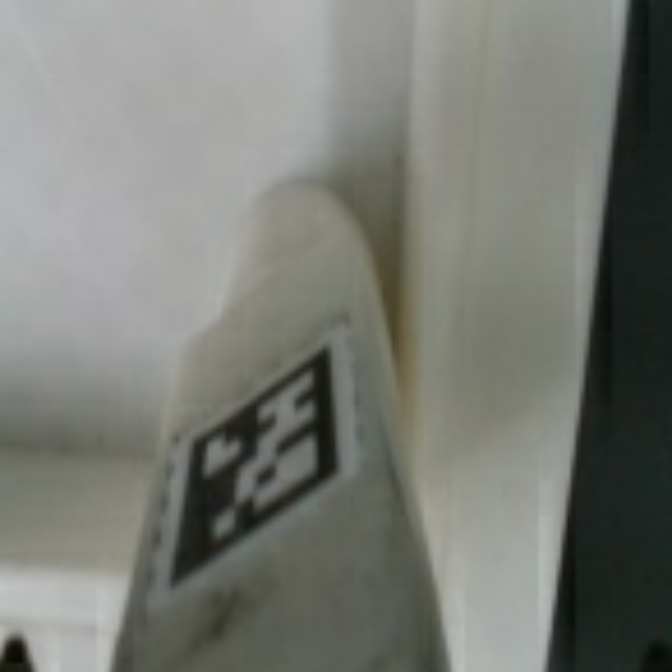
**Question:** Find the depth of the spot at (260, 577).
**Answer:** Approx. 7.5 cm

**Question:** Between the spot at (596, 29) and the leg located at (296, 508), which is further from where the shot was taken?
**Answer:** The spot at (596, 29)

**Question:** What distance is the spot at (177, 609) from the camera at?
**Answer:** Approx. 7.8 cm

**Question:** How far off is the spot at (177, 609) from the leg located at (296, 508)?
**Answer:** Approx. 1.4 cm

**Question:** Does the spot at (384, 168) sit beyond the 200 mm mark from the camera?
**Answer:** No

